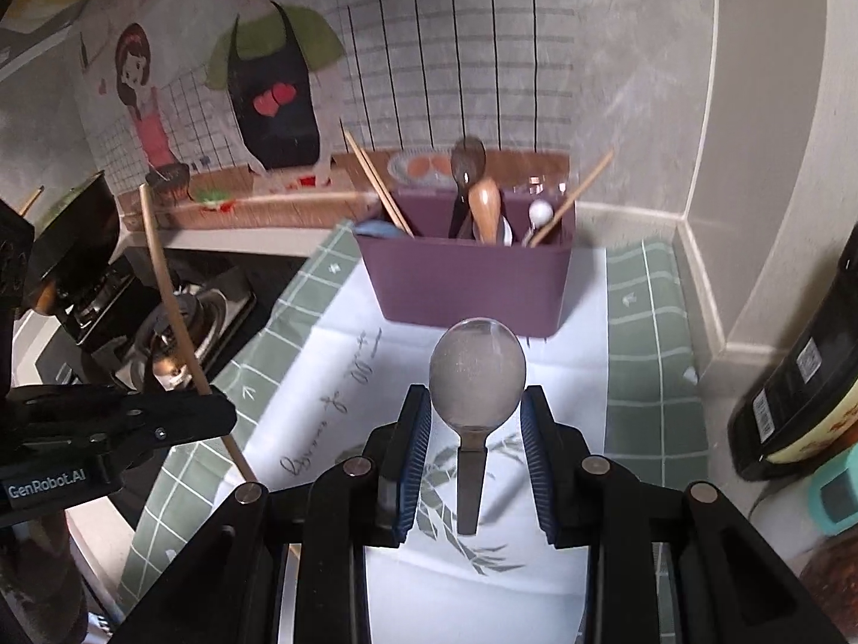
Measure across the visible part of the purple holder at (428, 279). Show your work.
Real size ≈ 17.7 cm
Opposite edges: (360, 248), (567, 269)
Apparent size = √((567 − 360)² + (269 − 248)²) = 208 px
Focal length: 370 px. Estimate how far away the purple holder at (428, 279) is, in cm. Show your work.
Depth = focal length × real size ÷ apparent size = 370 × 17.7 ÷ 208 = 31.5 cm
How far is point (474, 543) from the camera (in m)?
0.213
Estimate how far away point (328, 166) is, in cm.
45.8
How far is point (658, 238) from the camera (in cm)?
39.5
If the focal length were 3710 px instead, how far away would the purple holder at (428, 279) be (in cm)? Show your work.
Depth = focal length × real size ÷ apparent size = 3710 × 17.7 ÷ 208 = 315.7 cm
